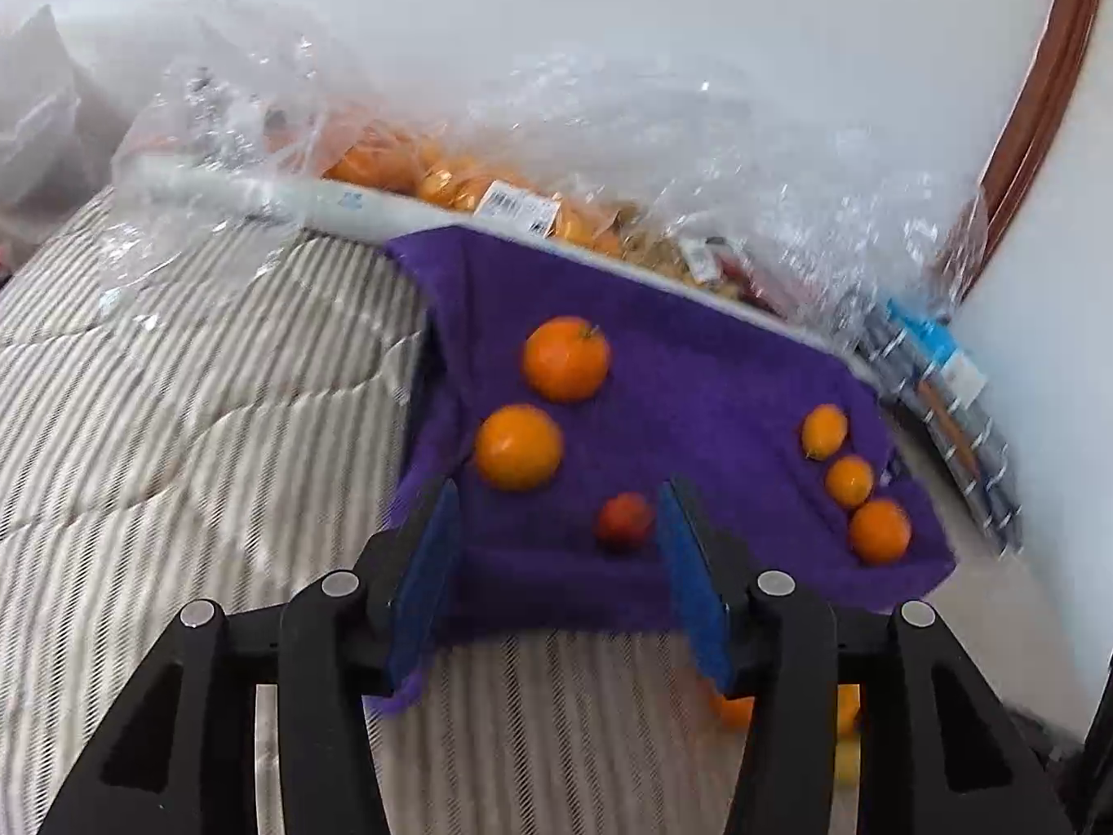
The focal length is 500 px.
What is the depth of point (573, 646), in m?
0.164
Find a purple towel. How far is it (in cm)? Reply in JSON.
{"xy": [703, 395], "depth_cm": 30.4}
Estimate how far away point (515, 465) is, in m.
0.188
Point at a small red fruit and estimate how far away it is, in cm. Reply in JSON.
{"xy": [627, 516], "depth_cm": 19.1}
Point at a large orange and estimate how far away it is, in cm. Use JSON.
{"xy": [567, 354], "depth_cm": 23.6}
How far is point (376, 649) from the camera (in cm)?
6.5
